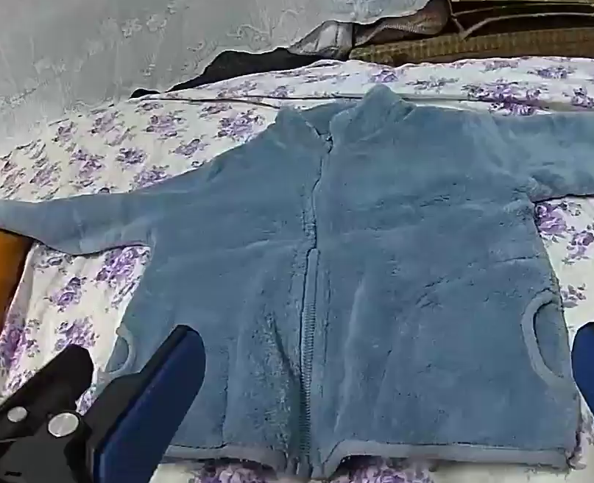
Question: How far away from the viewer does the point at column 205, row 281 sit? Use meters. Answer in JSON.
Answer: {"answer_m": 0.372}

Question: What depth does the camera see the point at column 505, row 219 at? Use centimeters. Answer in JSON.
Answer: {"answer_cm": 32.6}

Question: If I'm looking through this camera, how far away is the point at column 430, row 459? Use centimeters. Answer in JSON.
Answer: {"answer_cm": 22.3}

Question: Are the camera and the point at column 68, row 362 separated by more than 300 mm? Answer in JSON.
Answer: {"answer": false}

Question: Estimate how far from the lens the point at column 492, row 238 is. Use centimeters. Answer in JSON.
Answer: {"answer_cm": 31.6}

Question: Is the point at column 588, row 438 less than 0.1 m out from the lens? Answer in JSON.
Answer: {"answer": false}

